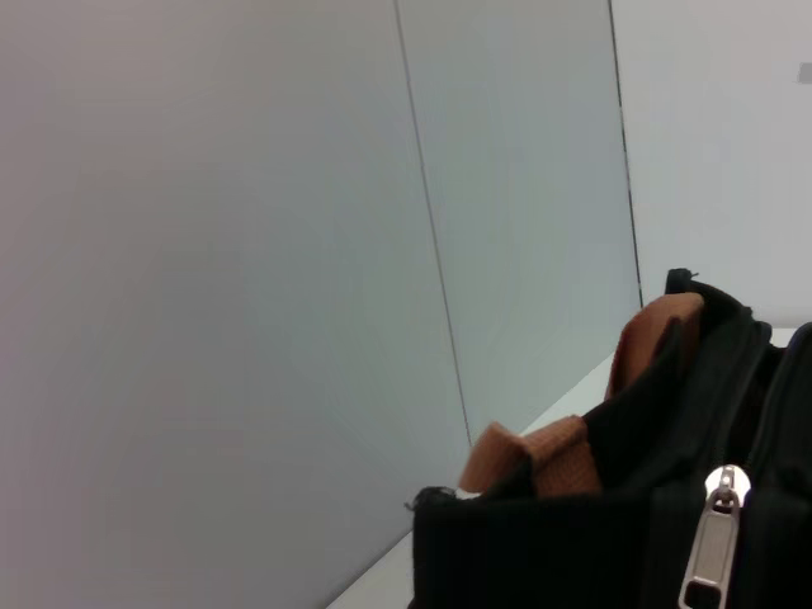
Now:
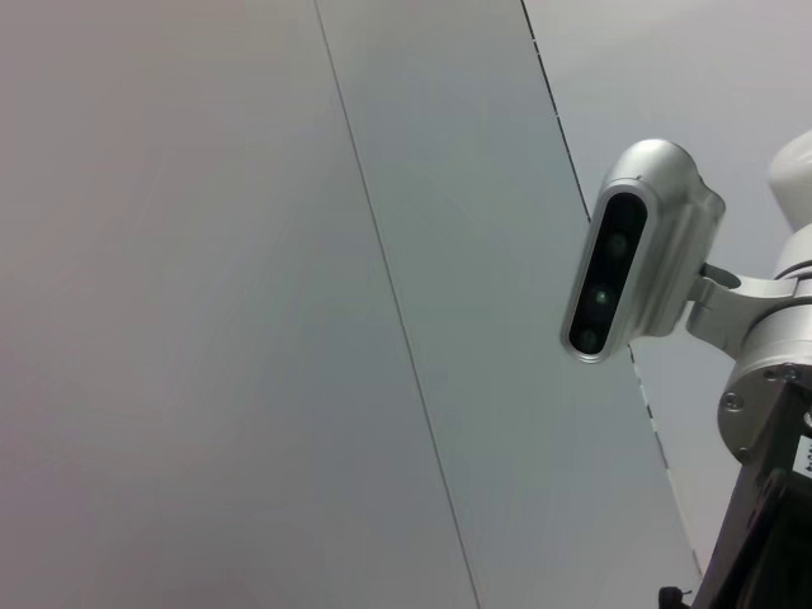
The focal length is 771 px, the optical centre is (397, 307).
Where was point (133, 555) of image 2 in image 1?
[109, 214]
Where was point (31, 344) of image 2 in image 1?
out of view
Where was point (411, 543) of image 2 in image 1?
[390, 235]
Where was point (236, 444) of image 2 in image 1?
[214, 109]
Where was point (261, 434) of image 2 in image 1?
[241, 101]
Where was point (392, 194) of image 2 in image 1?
out of view
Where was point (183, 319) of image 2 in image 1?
out of view
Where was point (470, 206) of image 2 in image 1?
out of view
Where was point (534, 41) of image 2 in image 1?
out of view
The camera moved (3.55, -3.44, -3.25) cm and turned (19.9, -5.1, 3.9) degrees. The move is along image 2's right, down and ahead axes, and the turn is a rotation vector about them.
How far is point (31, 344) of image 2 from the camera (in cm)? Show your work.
Match in image 1: out of view, so can't triangulate
Depth by eye ≈ 40.0 cm
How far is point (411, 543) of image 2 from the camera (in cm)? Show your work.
Match in image 1: (390, 235)
Lens distortion: small
Corrected for the turn = (390, 235) rotated by (-19.9, 5.1, -3.9) degrees = (465, 506)
Disparity in x = 465 - 411 = 54 px
Pixels from centre = 465 - 397 = 68 px
Depth = (focal length * move right - pixels from centre * move ahead) / disparity = (771 * 3.55 - 68 * (-3.25)) / 54 = (2737.05 - (-221)) / 54 = 2958.05 / 54 = 54.8 cm
